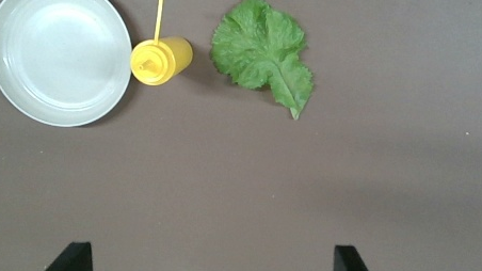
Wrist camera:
Question: How should I move, left or right, to get my gripper in line with the yellow squeeze bottle at pixel [159, 59]? Format: JSON
Answer: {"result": "left"}

Question: Would you say the leaf at pixel [258, 41] is left or right of the gripper? Format: JSON
Answer: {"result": "right"}

Question: how far do I still have to push forward to be even with the leaf at pixel [258, 41]
Measure in m. Format: JSON
Answer: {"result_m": 0.396}

Question: How far in front of the end effector tip, along its axis, is the yellow squeeze bottle at pixel [159, 59], in m? Format: JSON
Answer: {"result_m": 0.262}

